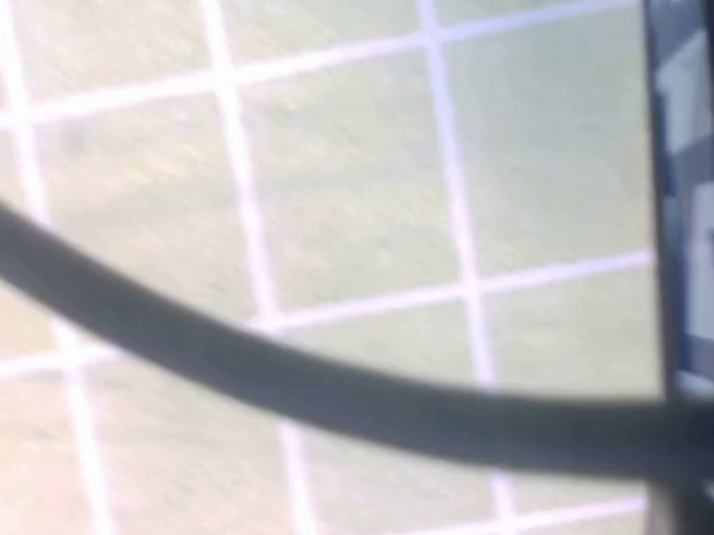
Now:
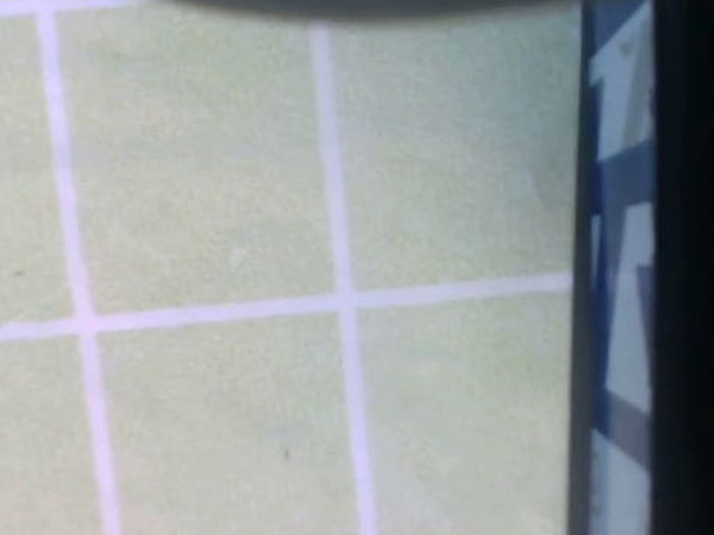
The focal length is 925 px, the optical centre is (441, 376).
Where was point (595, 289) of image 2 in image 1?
[670, 263]
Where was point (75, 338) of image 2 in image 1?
[261, 333]
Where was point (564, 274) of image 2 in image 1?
[644, 254]
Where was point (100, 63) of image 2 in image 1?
[271, 119]
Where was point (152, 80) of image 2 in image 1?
[311, 128]
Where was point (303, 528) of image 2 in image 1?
[447, 473]
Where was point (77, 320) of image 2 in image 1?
[261, 318]
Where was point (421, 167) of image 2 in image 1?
[523, 178]
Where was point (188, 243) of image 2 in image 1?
[345, 253]
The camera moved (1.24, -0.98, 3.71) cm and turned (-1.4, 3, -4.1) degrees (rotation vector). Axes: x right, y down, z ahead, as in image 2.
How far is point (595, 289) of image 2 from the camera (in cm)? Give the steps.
Match in image 1: (670, 263)
Lens distortion: small
Corrected for the turn = (670, 263) rotated by (1.4, -3, 4.1) degrees = (628, 256)
Disparity in x = 628 - 595 = 33 px
Pixels from centre = 628 - 441 = 187 px
Depth = (focal length * move right - pixels from centre * move ahead) / disparity = (925 * 1.24 - 187 * 3.71) / 33 = (1147 - 693.77) / 33 = 453.23 / 33 = 13.7 cm
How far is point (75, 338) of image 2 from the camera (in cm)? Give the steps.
Match in image 1: (261, 333)
Lens distortion: small
Corrected for the turn = (261, 333) rotated by (1.4, -3, 4.1) degrees = (214, 295)
Disparity in x = 214 - 75 = 139 px
Pixels from centre = 214 - 441 = -227 px
Depth = (focal length * move right - pixels from centre * move ahead) / disparity = (925 * 1.24 - (-227) * 3.71) / 139 = (1147 - (-842.17)) / 139 = 1989.17 / 139 = 14.3 cm
